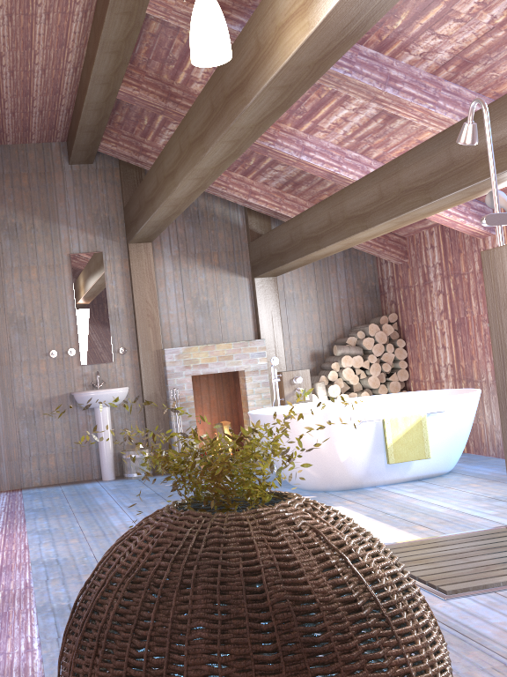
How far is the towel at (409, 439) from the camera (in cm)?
599.1
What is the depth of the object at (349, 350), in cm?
846.1
